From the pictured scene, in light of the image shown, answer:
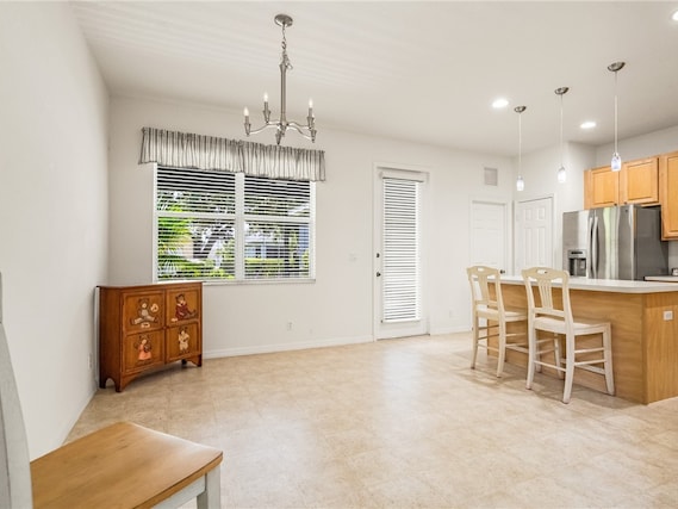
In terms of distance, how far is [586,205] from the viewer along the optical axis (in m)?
5.60

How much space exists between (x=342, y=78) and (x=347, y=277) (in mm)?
2431

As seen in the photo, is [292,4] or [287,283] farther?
[287,283]

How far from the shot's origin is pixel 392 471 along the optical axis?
6.60 ft

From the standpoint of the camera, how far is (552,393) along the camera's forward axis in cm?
313

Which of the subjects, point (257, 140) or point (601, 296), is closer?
point (601, 296)

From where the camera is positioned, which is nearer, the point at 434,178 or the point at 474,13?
the point at 474,13

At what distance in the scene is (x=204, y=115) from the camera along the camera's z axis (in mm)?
4412

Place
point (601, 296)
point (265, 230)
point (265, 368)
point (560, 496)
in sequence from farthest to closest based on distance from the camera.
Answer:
point (265, 230) > point (265, 368) > point (601, 296) > point (560, 496)

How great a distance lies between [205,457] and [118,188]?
12.1 feet

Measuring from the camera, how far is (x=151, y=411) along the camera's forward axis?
2.90m

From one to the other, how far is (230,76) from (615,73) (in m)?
3.51

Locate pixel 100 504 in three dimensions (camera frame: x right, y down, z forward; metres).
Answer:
(-0.53, 0.56, 0.90)

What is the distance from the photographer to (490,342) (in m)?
4.49

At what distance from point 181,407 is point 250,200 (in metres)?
2.41

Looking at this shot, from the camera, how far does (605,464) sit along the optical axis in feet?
6.64

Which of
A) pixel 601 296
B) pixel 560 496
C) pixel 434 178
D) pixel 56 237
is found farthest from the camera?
pixel 434 178

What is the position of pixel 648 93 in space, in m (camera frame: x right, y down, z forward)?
(3.15, -1.63, 3.88)

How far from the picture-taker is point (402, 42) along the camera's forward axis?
10.0 feet

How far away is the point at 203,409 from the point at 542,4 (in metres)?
3.66

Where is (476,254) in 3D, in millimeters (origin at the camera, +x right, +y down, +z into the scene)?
(2176, -2, 6158)

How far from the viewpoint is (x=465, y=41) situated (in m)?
3.01

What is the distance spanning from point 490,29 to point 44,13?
9.14 feet
